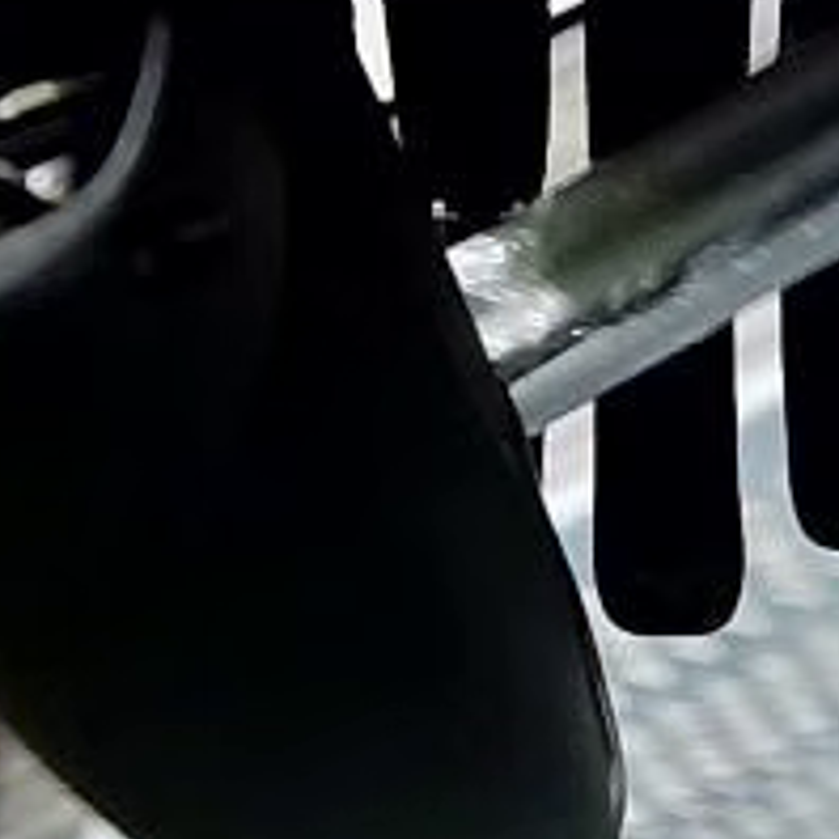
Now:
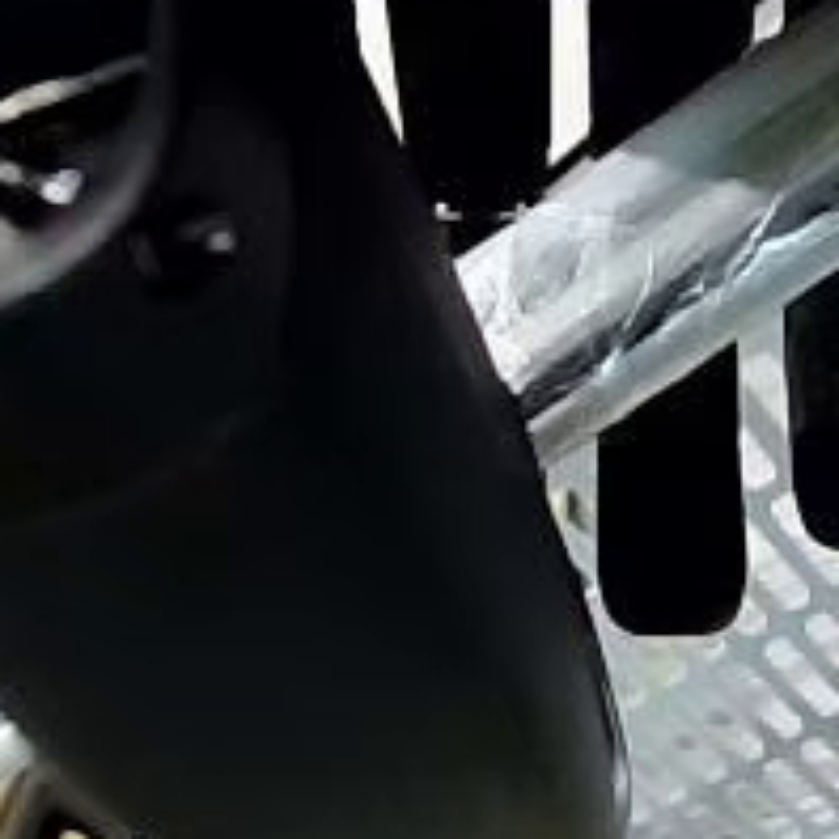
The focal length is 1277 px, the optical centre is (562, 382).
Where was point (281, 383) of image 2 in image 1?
on the gripper
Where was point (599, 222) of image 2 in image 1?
moved
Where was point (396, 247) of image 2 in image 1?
on the gripper
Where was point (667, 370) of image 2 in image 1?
moved
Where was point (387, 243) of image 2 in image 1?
on the gripper
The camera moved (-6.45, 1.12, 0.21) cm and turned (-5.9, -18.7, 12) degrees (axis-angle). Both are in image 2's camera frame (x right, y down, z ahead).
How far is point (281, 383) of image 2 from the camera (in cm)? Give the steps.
Match in image 1: it moves with the camera, so can't triangulate
Depth by eye: about 5.7 cm
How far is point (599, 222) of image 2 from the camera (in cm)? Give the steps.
Match in image 1: it moved, so can't triangulate
Depth by eye: about 9.9 cm
